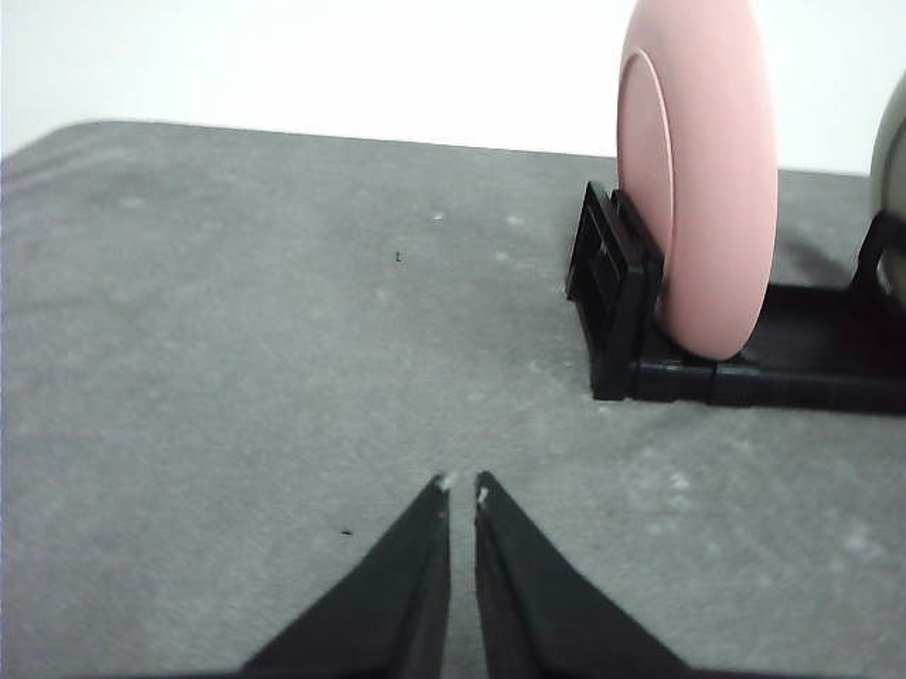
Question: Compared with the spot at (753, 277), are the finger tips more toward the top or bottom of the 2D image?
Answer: The finger tips are nearer the bottom of the 2D image than the spot at (753, 277).

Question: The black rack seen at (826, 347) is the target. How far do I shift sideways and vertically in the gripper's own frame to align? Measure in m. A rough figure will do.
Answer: Go 0.22 m to the right and 0.07 m down.

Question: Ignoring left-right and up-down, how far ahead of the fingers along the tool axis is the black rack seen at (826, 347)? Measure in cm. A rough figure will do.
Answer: 27 cm in the pointing direction.

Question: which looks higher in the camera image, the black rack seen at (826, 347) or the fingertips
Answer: In the camera image, the black rack seen at (826, 347) appears higher than the fingertips.

